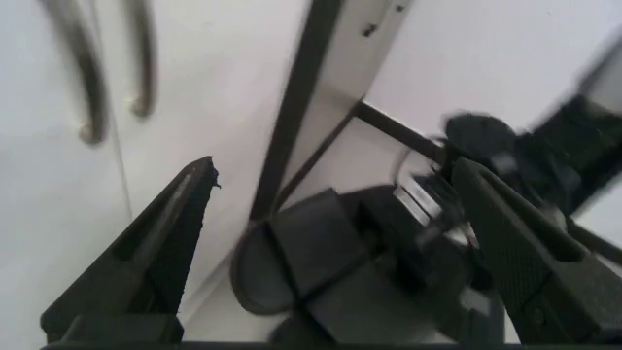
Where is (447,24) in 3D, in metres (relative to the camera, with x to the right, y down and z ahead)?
(0.494, -0.549, 1.124)

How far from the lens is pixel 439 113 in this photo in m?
1.312

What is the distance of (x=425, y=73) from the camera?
4.099 ft

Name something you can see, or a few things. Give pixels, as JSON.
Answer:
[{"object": "handles", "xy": [84, 79]}]

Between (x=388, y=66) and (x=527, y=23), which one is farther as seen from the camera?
(x=388, y=66)

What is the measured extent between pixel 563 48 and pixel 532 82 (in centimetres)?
12.7

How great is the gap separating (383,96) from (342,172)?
418 mm

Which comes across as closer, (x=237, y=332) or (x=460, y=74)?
(x=237, y=332)

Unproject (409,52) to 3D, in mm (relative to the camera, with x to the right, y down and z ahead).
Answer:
(392, -490, 1231)

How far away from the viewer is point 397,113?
1390 mm

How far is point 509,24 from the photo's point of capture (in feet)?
3.439

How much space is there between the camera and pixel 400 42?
1.223 meters

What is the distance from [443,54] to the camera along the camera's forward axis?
1.186m

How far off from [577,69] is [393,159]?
0.676 metres

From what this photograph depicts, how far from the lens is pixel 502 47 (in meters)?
1.091

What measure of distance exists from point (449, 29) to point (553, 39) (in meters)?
0.321

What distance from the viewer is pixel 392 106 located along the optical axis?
4.540 feet

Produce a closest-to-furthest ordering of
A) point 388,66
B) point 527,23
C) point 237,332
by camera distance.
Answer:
point 237,332 → point 527,23 → point 388,66
